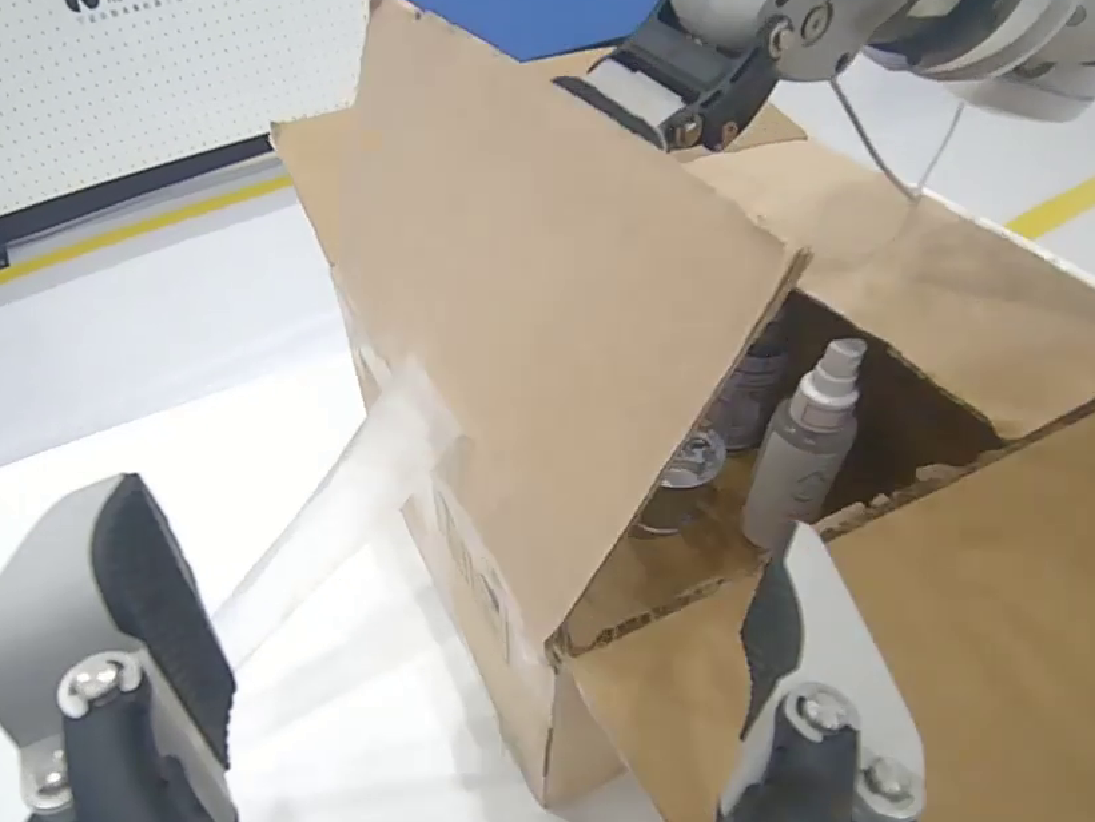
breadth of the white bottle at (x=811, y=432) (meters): 0.04
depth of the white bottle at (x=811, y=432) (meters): 0.30
